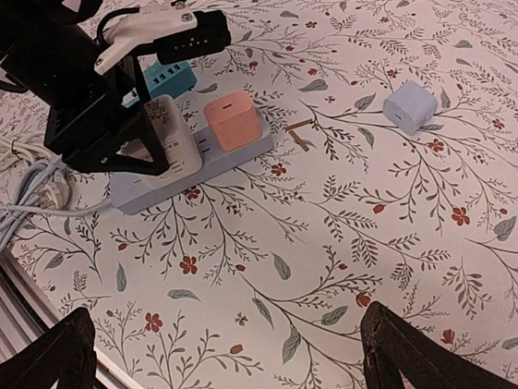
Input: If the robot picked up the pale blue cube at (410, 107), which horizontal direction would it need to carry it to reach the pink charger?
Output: Left.
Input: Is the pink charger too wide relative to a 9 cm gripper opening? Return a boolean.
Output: False
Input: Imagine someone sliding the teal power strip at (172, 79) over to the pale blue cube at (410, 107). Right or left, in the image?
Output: Right.
